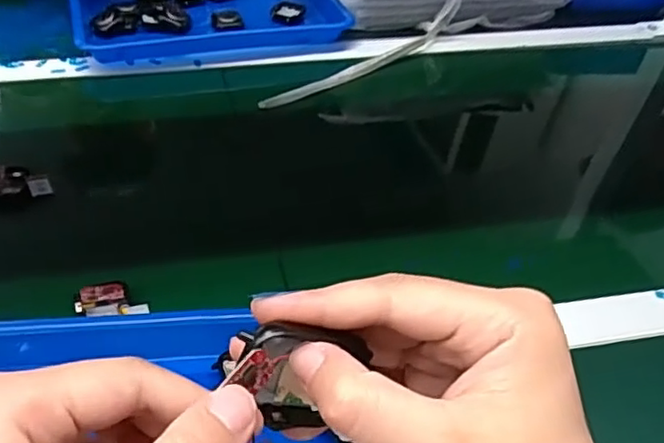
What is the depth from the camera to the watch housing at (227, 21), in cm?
76.3
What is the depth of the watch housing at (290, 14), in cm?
78.1
